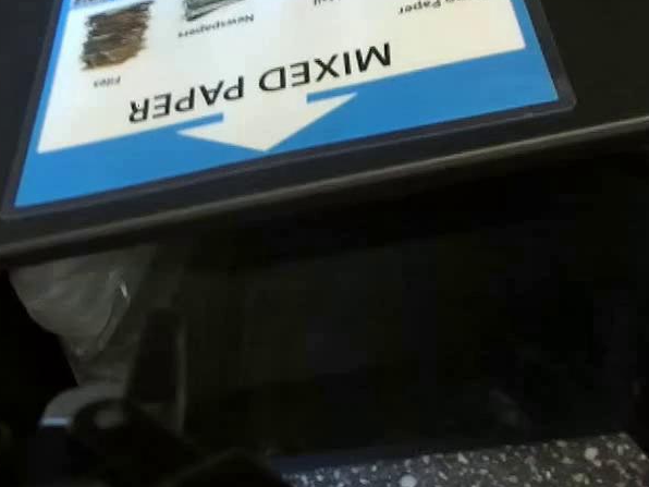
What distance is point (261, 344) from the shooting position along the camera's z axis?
30.63 inches

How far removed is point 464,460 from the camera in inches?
10.84

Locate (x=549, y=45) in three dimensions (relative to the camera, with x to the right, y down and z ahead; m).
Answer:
(0.109, -0.097, 0.399)

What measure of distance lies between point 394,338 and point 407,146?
402mm

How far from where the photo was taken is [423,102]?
0.393 m

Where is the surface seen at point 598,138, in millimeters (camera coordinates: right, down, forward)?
(121, -47, 369)

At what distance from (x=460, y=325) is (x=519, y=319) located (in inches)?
2.10

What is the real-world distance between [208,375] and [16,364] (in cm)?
22.9

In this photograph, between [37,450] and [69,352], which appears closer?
[37,450]

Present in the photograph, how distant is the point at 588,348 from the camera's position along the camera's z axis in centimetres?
69.7

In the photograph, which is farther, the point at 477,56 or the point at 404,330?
the point at 404,330

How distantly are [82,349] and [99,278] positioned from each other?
0.060 m

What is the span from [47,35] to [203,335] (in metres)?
0.285

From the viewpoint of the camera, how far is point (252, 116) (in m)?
0.413

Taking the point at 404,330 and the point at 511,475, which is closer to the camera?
the point at 511,475

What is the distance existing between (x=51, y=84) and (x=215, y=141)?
0.133 metres

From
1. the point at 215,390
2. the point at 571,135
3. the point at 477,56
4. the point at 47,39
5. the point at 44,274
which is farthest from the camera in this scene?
the point at 215,390

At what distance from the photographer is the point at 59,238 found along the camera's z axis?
0.395 metres

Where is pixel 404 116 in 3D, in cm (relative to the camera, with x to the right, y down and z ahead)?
(3.8, -6.2, 39.1)

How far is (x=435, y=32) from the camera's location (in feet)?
1.389

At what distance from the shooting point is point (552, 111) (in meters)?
0.375

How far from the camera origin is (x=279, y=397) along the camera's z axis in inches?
29.45

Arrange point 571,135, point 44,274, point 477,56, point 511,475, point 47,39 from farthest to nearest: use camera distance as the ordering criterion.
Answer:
point 47,39, point 44,274, point 477,56, point 571,135, point 511,475
